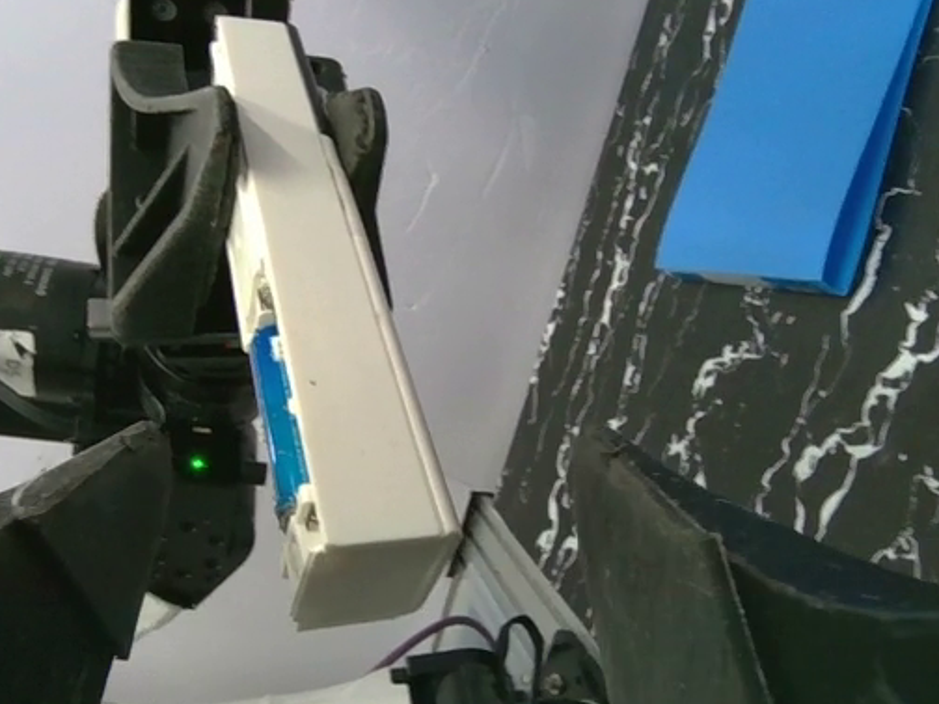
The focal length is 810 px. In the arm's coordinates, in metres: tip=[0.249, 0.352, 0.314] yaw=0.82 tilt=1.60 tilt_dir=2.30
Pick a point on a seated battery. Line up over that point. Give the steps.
Seated battery: at (272, 416)
Going straight down, the gripper lands at: (365, 444)
Offset right in the image ≈ -0.001 m
Offset up in the image ≈ 0.002 m
Image right, in the arm's axes = (cos(yaw), sin(yaw)) = (cos(0.82), sin(0.82)) = (0.682, 0.731)
Image up, in the arm's axes = (-sin(yaw), cos(yaw)) = (-0.731, 0.682)
Move = offset right × image right + offset up × image up = -0.001 × (0.682, 0.731) + 0.002 × (-0.731, 0.682) = (-0.002, 0.001) m
Target = tip + move = (0.249, 0.352) + (-0.002, 0.001) = (0.247, 0.353) m
Distance to move = √((-0.002)² + 0.001²) = 0.002 m
Lined up to begin with (within 0.02 m)? 0.002 < 0.02, so yes
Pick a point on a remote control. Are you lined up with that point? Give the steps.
Remote control: at (334, 360)
Going straight down, the gripper lands at: (365, 444)
Offset right in the image ≈ 0.018 m (measured in the arm's xy plane; from this camera angle, the point appears left of the landing spot)
Offset up in the image ≈ 0.002 m
Image right, in the arm's axes = (cos(yaw), sin(yaw)) = (cos(0.82), sin(0.82)) = (0.682, 0.731)
Image up, in the arm's axes = (-sin(yaw), cos(yaw)) = (-0.731, 0.682)
Move = offset right × image right + offset up × image up = 0.018 × (0.682, 0.731) + 0.002 × (-0.731, 0.682) = (0.011, 0.015) m
Target = tip + move = (0.249, 0.352) + (0.011, 0.015) = (0.260, 0.367) m
Distance to move = √(0.011² + 0.015²) = 0.019 m
Lined up (within 0.02 m)? 0.019 < 0.02, so yes
